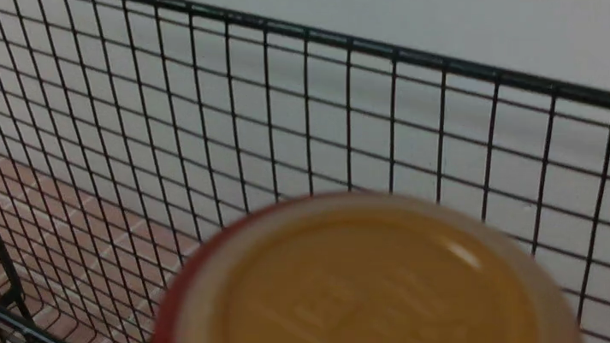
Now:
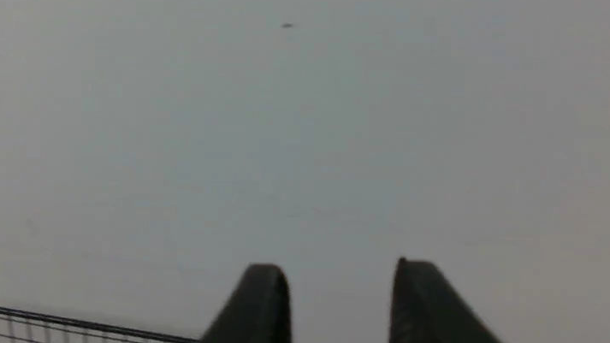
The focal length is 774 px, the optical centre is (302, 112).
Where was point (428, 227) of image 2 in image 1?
out of view
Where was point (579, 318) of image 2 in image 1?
out of view
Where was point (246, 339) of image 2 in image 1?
on the gripper
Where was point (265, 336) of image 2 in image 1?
on the gripper
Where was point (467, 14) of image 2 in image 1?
out of view
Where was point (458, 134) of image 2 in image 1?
out of view
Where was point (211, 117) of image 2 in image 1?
out of view
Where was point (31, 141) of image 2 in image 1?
out of view
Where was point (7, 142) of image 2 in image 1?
out of view
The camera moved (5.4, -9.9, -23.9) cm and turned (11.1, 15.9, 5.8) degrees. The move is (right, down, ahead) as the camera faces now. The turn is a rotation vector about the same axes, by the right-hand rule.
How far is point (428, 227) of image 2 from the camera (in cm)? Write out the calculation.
Same point in image 1: out of view, so can't triangulate
Depth by eye: about 45.9 cm
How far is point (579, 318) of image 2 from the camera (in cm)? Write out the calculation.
Same point in image 1: out of view, so can't triangulate
Depth by eye: about 46.5 cm
